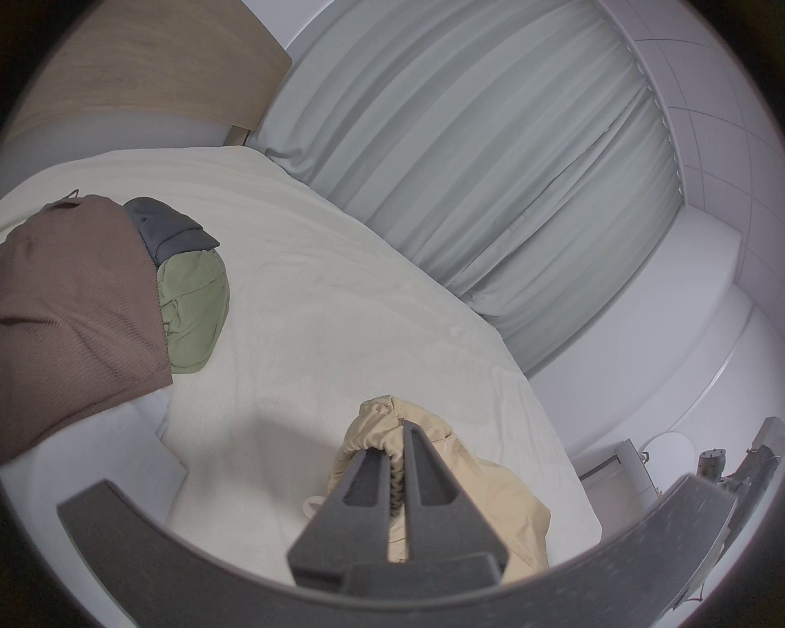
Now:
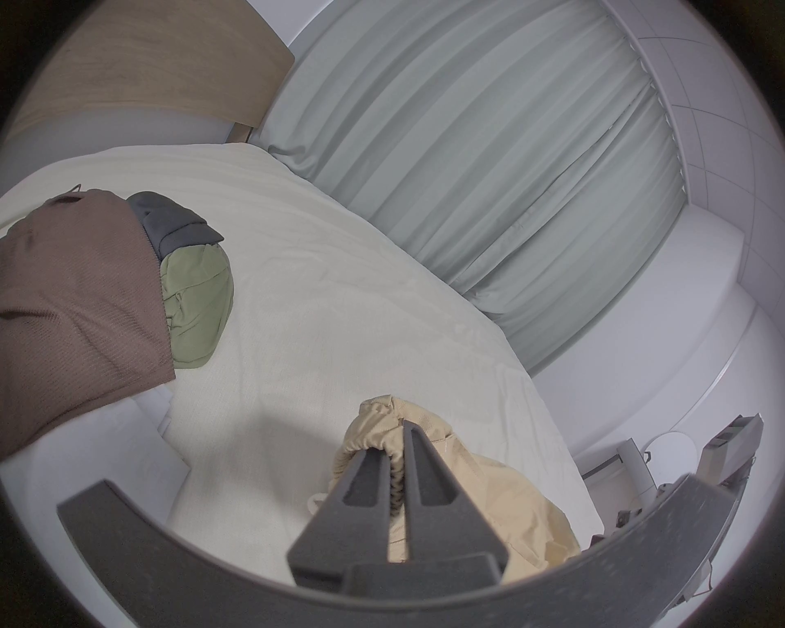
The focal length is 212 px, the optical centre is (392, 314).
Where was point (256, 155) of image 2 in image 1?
[252, 159]
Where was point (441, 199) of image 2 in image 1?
[437, 202]
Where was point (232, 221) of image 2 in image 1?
[227, 226]
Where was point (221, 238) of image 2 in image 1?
[217, 244]
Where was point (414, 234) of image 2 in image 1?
[411, 237]
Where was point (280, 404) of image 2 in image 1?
[275, 408]
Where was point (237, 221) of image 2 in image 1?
[233, 226]
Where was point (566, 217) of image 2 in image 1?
[561, 220]
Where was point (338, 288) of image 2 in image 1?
[333, 293]
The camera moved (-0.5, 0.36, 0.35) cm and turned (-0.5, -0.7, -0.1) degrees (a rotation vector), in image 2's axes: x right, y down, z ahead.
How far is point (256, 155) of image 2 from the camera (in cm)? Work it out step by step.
In image 1: (252, 159)
Lens distortion: too large to triangulate
Estimated depth ≈ 63.5 cm
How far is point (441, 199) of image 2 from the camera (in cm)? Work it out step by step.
In image 1: (437, 202)
Lens distortion: too large to triangulate
Estimated depth ≈ 100.3 cm
